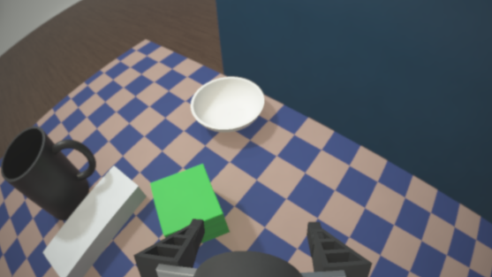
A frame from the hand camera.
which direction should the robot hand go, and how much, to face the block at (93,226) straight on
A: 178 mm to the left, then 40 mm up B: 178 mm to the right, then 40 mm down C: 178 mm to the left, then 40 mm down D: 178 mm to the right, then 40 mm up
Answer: C
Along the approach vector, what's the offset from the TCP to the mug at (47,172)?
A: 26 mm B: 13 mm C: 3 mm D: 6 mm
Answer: A
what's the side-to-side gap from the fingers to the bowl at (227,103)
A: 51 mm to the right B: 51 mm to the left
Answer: B
